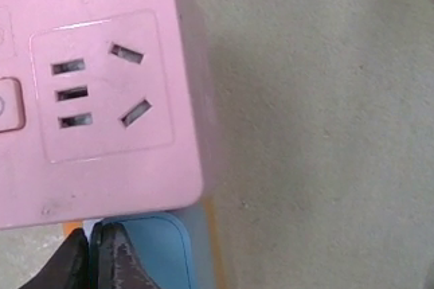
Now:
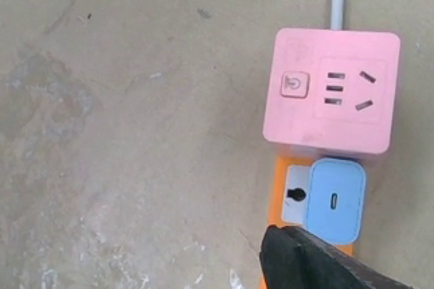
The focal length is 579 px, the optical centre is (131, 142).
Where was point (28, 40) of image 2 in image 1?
out of view
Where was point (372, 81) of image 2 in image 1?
[138, 58]
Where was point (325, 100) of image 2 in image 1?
[61, 122]
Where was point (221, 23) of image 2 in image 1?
out of view
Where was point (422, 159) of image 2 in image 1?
[297, 130]
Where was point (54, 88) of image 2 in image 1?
out of view
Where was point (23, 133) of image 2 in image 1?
out of view
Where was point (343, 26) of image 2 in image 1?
out of view
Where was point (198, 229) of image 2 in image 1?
out of view
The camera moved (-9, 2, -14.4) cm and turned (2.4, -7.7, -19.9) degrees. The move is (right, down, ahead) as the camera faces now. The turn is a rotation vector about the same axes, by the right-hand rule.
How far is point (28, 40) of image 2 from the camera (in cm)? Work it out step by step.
In image 1: out of view, so can't triangulate
Depth ≈ 44.6 cm
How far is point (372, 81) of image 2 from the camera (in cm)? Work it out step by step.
In image 1: (138, 58)
Lens distortion: small
With the camera's turn undone = (138, 58) rotated by (-2.4, 7.7, 19.9) degrees = (239, 102)
Shift in x = 239 - 372 = -133 px
Pixels from centre = 239 - 131 = 108 px
Depth = (focal length × move right - pixels from centre × move ahead) / shift = (579 × (-9) - 108 × (-14.4)) / (-133) = (-5211 - (-1555.2)) / (-133) = -3655.8 / (-133) = 27.5 cm
